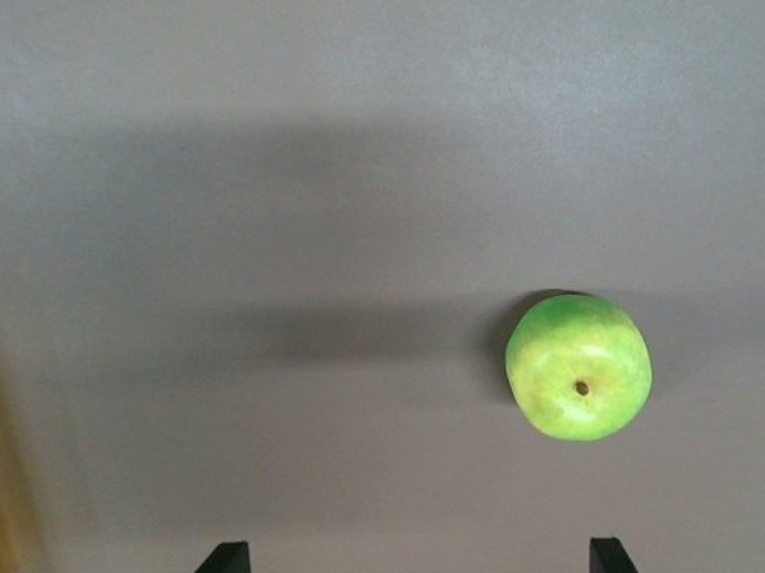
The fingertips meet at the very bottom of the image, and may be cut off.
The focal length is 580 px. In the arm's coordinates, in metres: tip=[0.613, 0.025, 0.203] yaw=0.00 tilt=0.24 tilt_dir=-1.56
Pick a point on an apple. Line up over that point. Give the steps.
Apple: at (579, 366)
Spot straight below the gripper: (436, 320)
Offset right in the image ≈ 0.076 m
Offset up in the image ≈ -0.006 m
Image right, in the arm's axes = (cos(yaw), sin(yaw)) = (cos(0.00), sin(0.00)) = (1.000, 0.000)
Image up, in the arm's axes = (-sin(yaw), cos(yaw)) = (0.000, 1.000)
Move = offset right · image right + offset up · image up = 0.076 · (1.000, 0.000) + (-0.006) · (0.000, 1.000) = (0.076, -0.006) m
Goal = tip + move = (0.613, 0.025) + (0.076, -0.006) = (0.689, 0.019) m
Distance to move = √(0.076² + (-0.006)²) = 0.076 m
Lined up already (within 0.02 m)? 0.076 ≥ 0.02, so no
